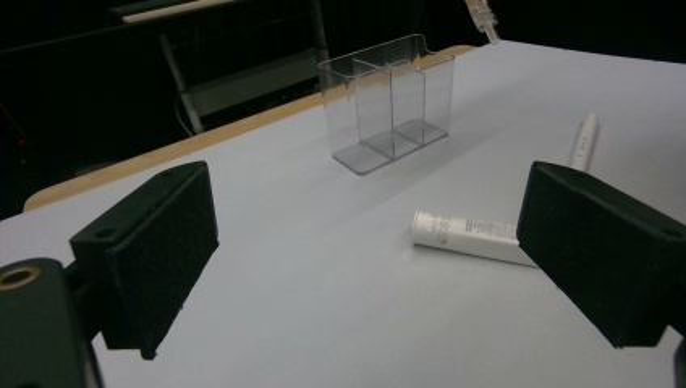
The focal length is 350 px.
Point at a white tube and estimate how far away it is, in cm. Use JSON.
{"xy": [474, 238], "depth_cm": 24.1}
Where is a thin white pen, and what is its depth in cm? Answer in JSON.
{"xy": [589, 126], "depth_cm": 35.7}
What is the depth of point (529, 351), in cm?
19.2
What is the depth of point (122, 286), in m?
0.061
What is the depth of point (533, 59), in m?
0.566
